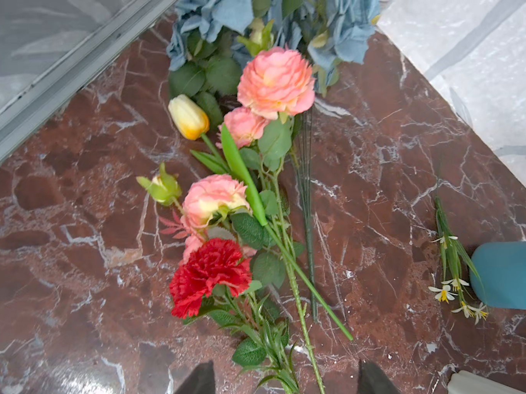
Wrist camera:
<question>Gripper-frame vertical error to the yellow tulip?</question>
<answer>6.5 centimetres up</answer>
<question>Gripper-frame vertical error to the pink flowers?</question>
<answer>9.4 centimetres up</answer>
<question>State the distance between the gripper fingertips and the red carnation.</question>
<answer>Roughly 12.6 centimetres</answer>
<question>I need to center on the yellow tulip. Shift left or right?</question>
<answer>Left</answer>
